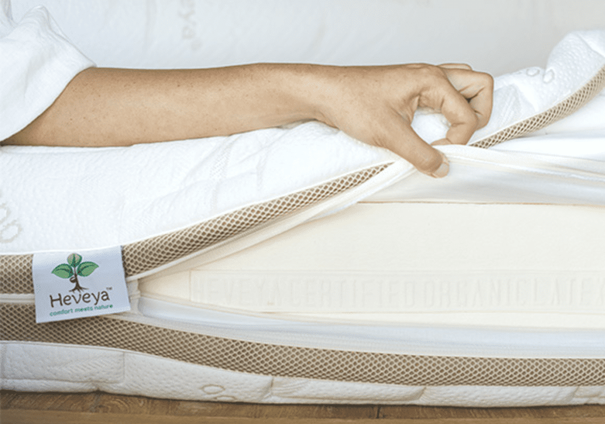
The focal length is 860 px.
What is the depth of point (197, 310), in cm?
73.9
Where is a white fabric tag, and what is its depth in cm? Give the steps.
Pixel: (79, 283)
Edges: (34, 288), (125, 280)
Size in the image = √((125 - 34)² + (288 - 280)²) = 91 px
Real size ≈ 7.5 cm
Distance from the camera = focal length × real size / size in the image = 860 × 7.5 / 91 = 70.9 cm
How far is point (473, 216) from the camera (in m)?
0.730
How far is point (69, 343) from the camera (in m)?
0.742
